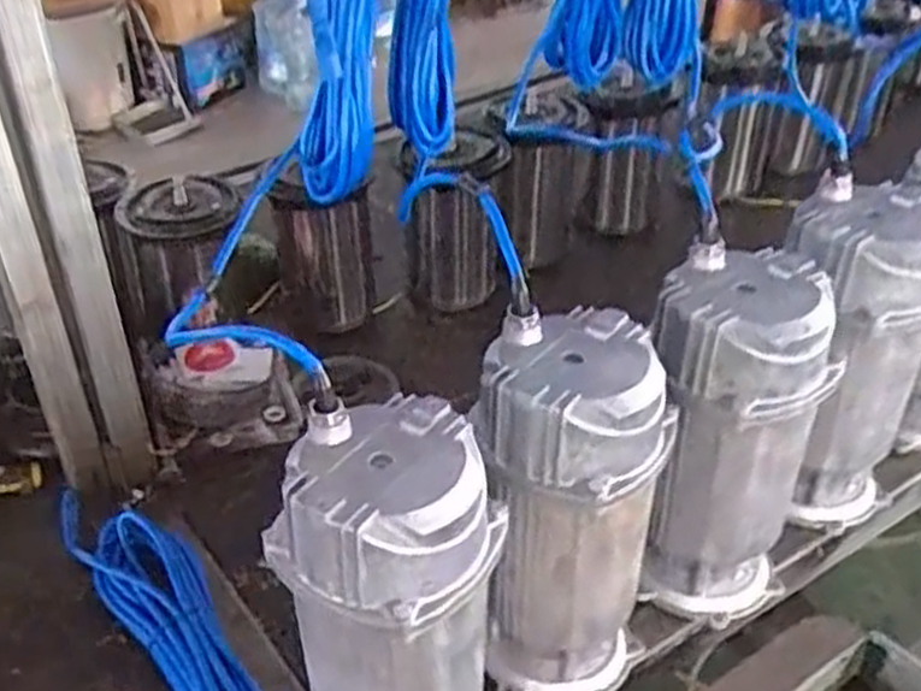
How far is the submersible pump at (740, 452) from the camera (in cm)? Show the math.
Edges: (750, 251), (733, 616)
Actual size ≈ 29.1 cm
Size in pixels = √((750 - 733)² + (616 - 251)²) = 365 px
Focal length ≈ 960 px
Depth = focal length × actual size / size in pixels = 960 × 29.1 / 365 = 76.5 cm
